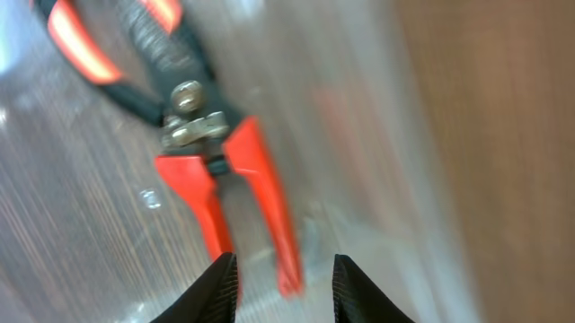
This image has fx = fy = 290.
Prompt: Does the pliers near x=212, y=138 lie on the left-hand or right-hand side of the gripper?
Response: left

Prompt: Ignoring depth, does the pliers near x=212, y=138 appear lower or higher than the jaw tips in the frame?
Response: higher

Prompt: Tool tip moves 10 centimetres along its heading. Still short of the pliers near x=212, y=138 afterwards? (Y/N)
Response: N

